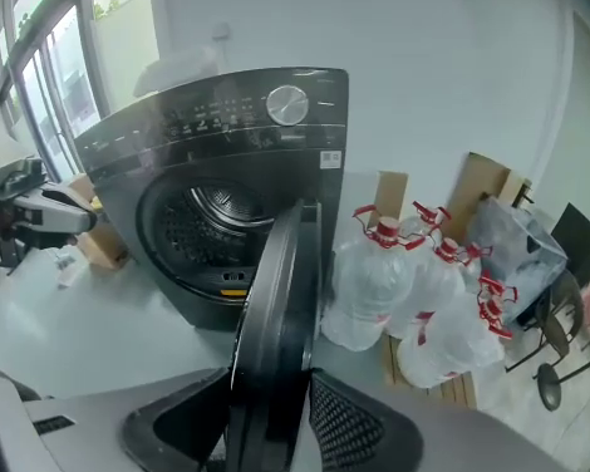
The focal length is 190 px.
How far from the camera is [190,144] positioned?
306 mm

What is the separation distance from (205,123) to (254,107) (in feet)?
0.285

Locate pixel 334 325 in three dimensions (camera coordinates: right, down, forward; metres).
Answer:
(0.161, 0.344, 0.681)

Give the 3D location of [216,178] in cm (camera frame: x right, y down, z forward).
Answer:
(-15.1, -11.7, 35.5)

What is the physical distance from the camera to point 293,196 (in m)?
0.390

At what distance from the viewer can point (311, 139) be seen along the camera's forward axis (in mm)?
325

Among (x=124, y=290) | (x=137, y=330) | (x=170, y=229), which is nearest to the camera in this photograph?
(x=170, y=229)

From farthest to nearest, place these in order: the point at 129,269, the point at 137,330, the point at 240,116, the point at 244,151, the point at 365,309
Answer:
the point at 129,269 > the point at 137,330 > the point at 365,309 > the point at 244,151 > the point at 240,116

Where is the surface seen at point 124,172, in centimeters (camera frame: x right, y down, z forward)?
(-35.7, -15.5, 31.6)

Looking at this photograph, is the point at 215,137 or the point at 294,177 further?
the point at 294,177

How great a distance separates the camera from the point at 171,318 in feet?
2.573

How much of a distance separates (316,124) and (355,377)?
0.899 meters

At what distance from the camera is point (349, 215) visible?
1.050 meters

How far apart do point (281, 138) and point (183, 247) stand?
45.6cm

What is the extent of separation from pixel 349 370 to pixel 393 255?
560 mm

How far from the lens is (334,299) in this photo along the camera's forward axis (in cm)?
62.9

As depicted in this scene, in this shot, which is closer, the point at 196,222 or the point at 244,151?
the point at 244,151

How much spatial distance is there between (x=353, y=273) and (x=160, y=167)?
1.780ft

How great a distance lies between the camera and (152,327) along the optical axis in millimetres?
740

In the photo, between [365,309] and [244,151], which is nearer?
[244,151]

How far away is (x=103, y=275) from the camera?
97.9 cm

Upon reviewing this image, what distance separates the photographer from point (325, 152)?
13.42 inches

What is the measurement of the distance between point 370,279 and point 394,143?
863 mm
